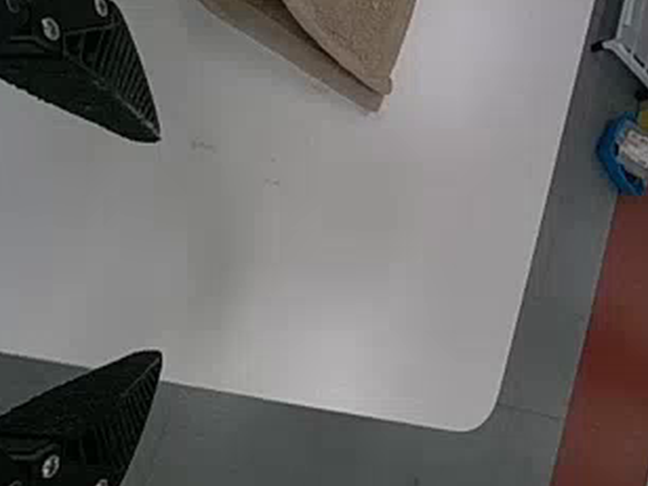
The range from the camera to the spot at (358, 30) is 305 millimetres.
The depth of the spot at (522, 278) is 416 millimetres.
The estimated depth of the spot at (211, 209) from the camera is 280 millimetres.
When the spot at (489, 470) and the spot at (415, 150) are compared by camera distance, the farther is the spot at (489, 470).
